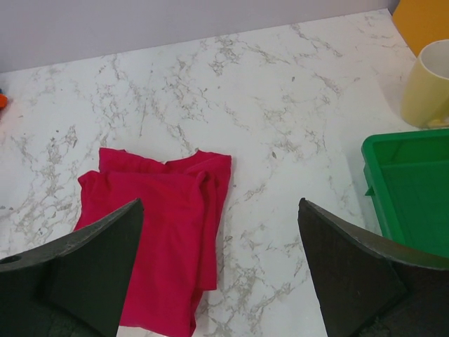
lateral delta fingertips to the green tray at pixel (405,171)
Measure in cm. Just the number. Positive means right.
26.0
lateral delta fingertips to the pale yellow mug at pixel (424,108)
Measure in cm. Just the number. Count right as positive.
28.8
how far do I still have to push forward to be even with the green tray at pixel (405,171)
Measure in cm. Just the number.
16.3
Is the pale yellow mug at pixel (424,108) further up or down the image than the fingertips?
up
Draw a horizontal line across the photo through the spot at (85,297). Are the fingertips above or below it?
above
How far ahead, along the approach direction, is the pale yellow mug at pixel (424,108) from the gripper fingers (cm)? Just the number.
23.0
